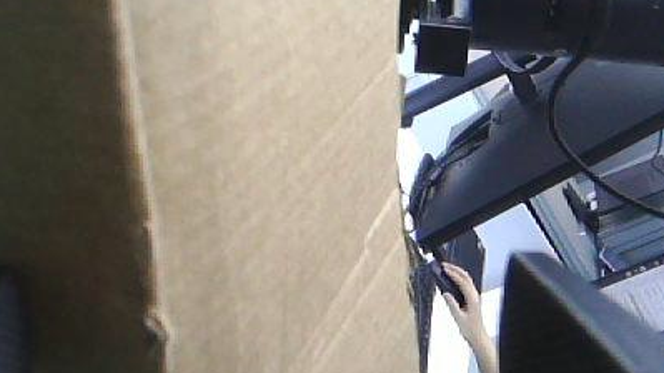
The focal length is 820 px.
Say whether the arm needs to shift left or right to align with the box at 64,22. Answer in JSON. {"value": "left"}
